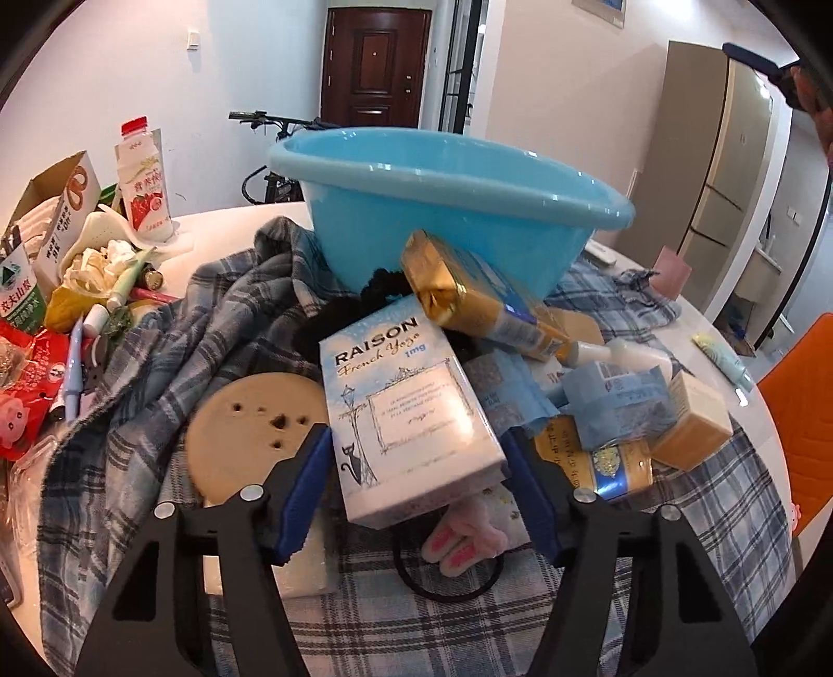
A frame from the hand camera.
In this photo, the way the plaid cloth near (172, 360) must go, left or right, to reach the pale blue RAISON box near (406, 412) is right.
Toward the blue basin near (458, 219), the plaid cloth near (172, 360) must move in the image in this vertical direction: up.
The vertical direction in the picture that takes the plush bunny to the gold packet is up.
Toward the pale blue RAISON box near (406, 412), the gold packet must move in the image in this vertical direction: down.
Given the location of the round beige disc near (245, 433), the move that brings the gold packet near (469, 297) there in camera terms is 9.6cm left, 5.7cm down and 0.5cm forward.
